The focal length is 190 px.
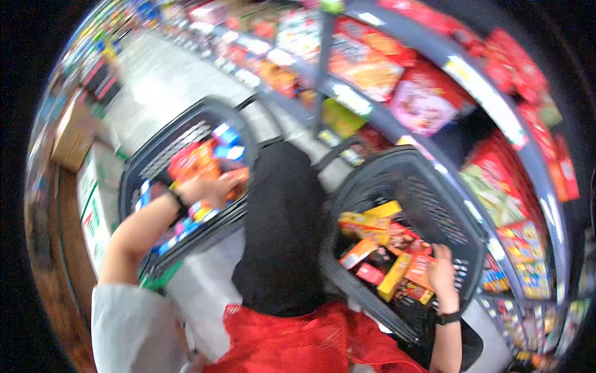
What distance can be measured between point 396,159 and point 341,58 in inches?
12.36

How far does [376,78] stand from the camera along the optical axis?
0.412m

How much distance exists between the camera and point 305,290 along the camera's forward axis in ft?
1.120

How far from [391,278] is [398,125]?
42.7 cm

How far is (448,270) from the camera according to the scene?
34.3cm

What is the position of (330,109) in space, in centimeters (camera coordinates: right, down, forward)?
(5.4, -33.7, 66.1)

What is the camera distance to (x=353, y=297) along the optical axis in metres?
0.347

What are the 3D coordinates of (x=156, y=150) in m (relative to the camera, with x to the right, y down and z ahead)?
(-0.498, -0.155, 0.430)

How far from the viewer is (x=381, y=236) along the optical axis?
0.570 metres

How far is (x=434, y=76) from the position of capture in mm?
308

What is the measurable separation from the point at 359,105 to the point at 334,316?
521 mm

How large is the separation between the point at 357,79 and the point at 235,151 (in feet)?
1.276

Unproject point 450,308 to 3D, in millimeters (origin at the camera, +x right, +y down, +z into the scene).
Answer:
(281, 226, 275)

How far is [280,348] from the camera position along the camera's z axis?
0.756 ft

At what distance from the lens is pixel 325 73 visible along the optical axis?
19.29 inches

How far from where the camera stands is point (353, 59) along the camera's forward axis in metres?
0.395

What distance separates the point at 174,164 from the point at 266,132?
0.349 meters

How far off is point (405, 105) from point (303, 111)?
53.2cm
